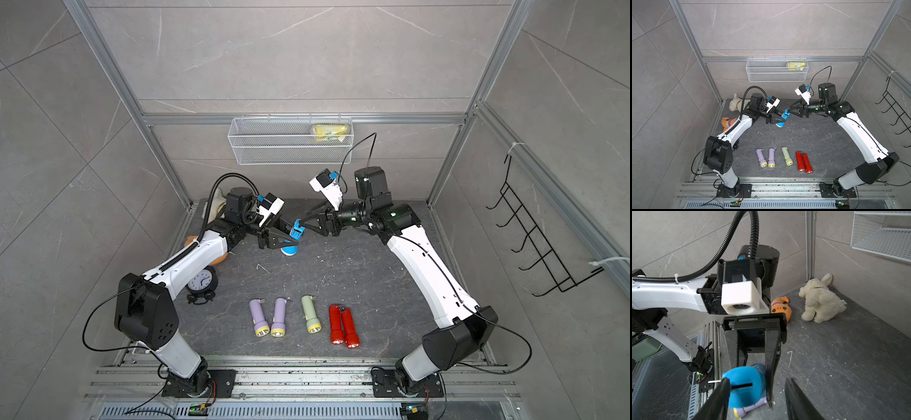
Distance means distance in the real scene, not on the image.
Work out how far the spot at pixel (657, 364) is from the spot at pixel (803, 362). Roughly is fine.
approximately 830 millimetres
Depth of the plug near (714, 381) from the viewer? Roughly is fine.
approximately 493 millimetres
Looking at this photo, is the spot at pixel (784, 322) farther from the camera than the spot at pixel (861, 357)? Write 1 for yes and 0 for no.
0
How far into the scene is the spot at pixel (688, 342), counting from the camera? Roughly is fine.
approximately 403 millimetres
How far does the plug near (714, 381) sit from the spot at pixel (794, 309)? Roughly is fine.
approximately 513 millimetres
